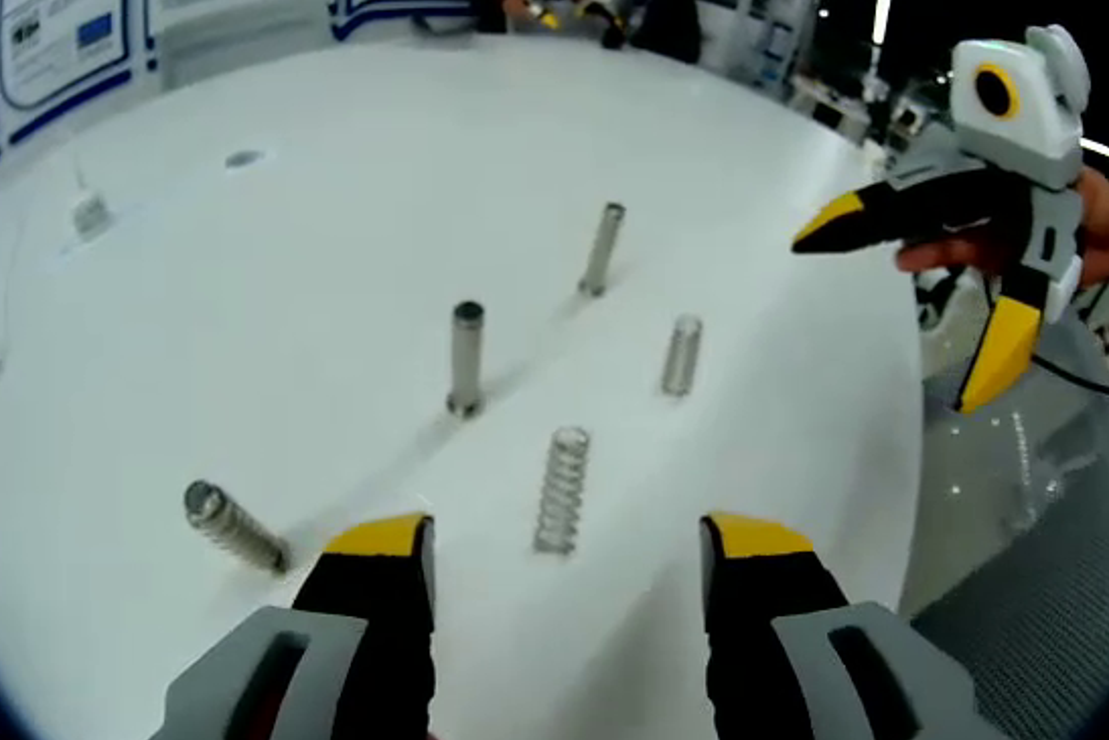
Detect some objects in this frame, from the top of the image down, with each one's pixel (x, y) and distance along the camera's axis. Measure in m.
1. metal cylinder pin: [593, 280]; 0.253 m
2. metal cylinder pin: [678, 374]; 0.217 m
3. metal cylinder pin: [465, 398]; 0.175 m
4. metal spring: [560, 499]; 0.162 m
5. metal spring: [260, 536]; 0.101 m

